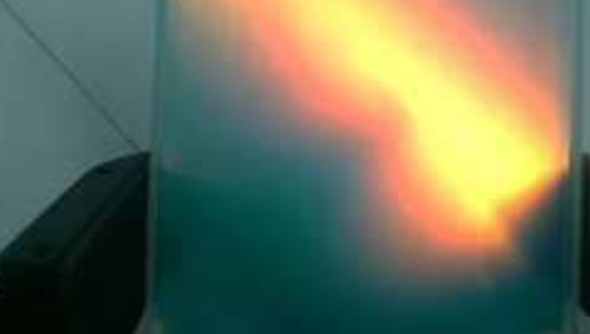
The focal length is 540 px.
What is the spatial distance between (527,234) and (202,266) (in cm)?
5.0

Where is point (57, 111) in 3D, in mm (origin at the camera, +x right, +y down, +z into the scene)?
(-47, -11, 106)

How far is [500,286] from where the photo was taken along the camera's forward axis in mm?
80

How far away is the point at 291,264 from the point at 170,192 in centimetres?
2.2

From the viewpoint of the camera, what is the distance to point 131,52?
106 millimetres

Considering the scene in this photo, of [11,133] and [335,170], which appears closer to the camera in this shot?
[335,170]

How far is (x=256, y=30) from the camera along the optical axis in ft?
0.28

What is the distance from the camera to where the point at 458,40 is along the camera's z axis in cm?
8.4

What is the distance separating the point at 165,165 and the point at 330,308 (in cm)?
3.3

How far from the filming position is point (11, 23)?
107mm

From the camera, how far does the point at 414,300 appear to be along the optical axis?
0.263 ft

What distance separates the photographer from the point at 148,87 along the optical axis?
0.10 m

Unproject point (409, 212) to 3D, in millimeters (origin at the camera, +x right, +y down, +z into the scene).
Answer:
(18, 7, 81)

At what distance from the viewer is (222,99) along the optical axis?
8.5 cm

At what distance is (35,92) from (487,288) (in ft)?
0.30

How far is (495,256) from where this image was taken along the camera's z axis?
80mm

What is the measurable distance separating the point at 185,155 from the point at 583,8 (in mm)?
78

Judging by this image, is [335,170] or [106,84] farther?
[106,84]

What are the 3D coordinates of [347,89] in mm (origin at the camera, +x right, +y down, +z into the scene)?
(8, -12, 84)

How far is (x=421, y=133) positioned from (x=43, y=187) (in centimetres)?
7.4

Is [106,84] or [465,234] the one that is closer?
[465,234]
